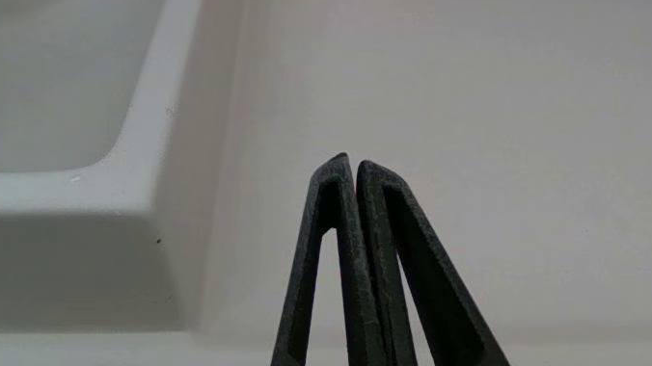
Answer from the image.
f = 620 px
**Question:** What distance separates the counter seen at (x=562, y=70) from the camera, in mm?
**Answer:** 308 mm

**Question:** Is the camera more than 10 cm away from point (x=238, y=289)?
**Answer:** yes

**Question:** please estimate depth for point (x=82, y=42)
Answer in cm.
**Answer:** 39.8 cm

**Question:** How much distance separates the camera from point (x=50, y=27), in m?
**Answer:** 0.421 m

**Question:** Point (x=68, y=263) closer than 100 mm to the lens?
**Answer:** no

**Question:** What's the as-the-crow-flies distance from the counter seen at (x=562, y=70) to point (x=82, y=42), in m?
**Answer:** 0.288 m

